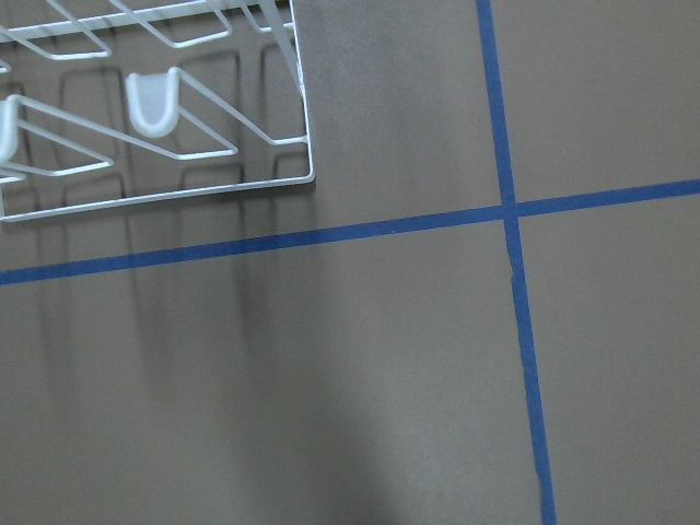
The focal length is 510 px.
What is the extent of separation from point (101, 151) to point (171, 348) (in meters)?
0.148

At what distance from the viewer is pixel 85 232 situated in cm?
36.0

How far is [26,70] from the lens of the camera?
1.175ft

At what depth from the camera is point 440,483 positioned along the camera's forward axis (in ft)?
1.151

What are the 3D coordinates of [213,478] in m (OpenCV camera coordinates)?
(-0.097, 0.154, 0.357)

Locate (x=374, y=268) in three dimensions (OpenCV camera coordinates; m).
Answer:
(0.016, 0.005, 0.353)

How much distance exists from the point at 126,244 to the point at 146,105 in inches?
7.46

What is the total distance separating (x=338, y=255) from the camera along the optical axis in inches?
13.92

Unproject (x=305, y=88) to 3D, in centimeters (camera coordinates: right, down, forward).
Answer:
(-3.2, -12.1, 35.4)

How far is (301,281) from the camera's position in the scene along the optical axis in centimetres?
35.5

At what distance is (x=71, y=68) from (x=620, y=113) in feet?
1.263

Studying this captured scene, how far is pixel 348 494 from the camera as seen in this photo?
353mm

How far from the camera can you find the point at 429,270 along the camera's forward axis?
13.84 inches

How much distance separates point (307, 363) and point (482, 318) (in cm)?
12.6

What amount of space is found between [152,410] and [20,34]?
0.285 m

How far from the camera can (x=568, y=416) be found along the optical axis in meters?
0.348

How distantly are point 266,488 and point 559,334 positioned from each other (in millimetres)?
231

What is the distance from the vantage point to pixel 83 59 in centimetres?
35.7
